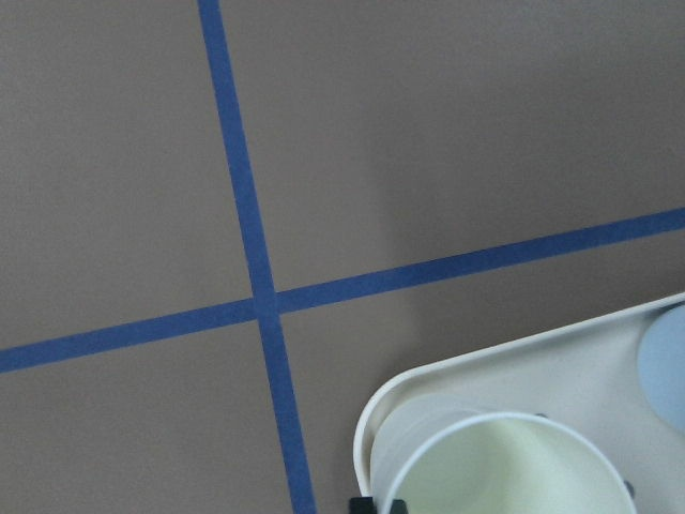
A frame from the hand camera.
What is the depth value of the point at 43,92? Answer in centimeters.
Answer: 23.9
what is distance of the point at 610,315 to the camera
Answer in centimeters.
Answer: 24.9
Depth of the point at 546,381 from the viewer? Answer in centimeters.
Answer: 24.6
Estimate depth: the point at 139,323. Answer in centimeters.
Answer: 23.1
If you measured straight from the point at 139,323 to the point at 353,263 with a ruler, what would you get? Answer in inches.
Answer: 4.1
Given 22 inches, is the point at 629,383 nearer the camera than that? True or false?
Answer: True.
